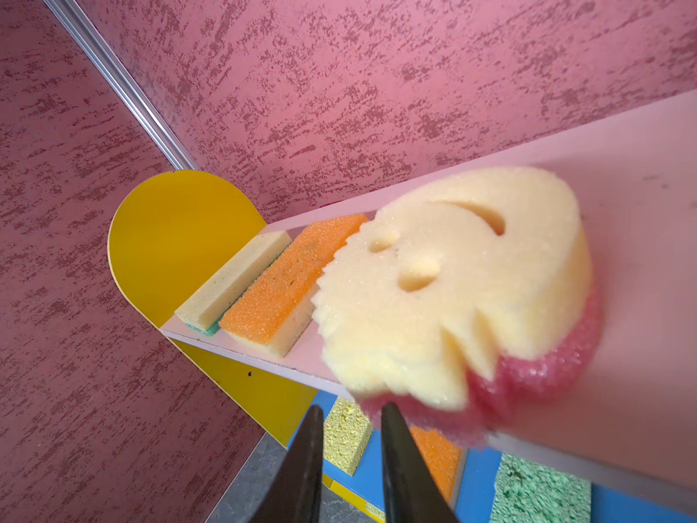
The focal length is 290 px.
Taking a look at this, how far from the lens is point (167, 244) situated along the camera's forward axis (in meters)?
0.365

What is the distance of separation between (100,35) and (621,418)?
2.682 ft

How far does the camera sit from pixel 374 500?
34.6 centimetres

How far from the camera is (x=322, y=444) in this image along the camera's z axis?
0.280ft

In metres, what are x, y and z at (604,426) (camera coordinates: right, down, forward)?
(0.066, 0.039, 0.076)

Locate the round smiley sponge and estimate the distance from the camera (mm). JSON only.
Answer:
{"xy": [455, 281], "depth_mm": 87}

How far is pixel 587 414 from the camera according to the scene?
0.079 m

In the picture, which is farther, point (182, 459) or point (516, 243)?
point (182, 459)

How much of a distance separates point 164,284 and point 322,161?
0.255 m

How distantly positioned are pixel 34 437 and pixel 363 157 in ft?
2.247

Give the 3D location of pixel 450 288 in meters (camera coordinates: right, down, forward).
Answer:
(0.030, 0.007, 0.086)

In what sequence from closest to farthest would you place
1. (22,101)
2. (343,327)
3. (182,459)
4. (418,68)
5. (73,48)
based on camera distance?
(343,327) < (418,68) < (22,101) < (73,48) < (182,459)

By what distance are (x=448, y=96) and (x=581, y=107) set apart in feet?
0.342

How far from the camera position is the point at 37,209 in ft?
1.628

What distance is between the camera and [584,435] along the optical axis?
3.02 inches

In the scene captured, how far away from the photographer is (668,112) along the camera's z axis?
6.15 inches

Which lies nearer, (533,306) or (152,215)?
(533,306)

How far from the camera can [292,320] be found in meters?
0.180
